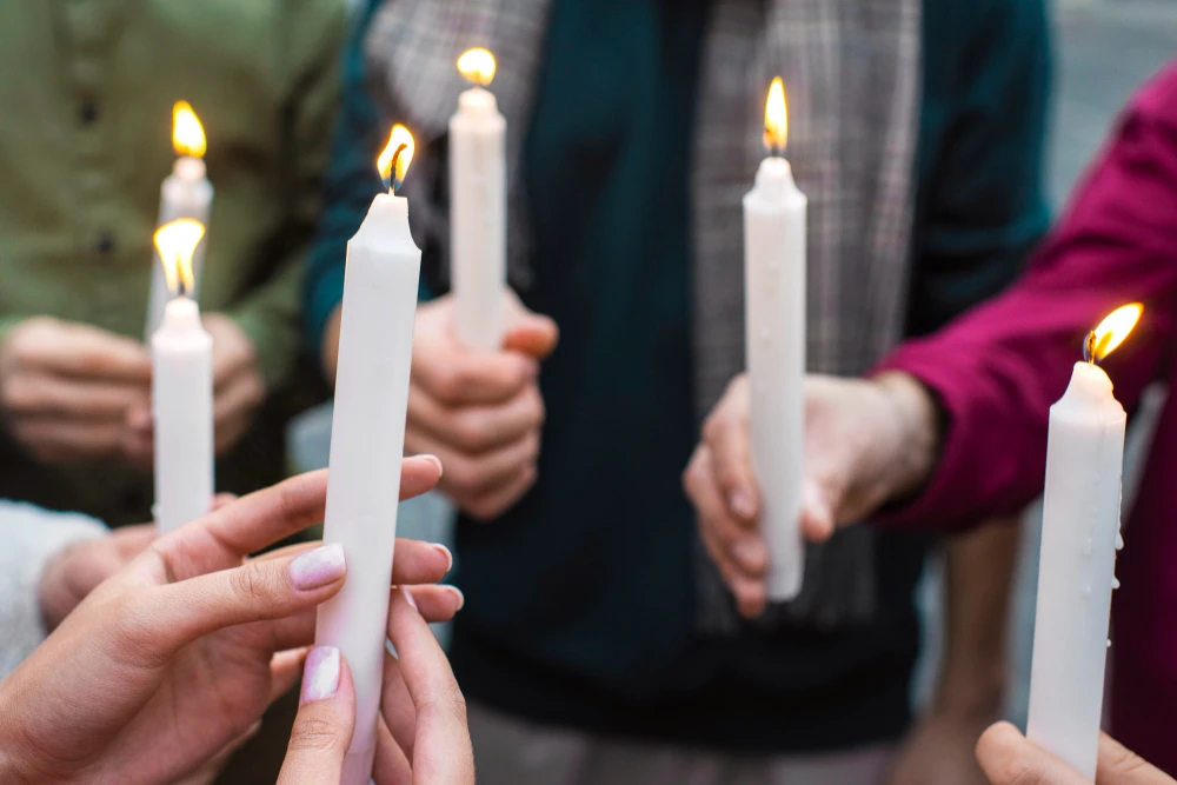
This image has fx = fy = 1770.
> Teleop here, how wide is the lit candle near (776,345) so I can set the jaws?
~2.1 centimetres
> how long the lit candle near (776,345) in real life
~19.5 centimetres
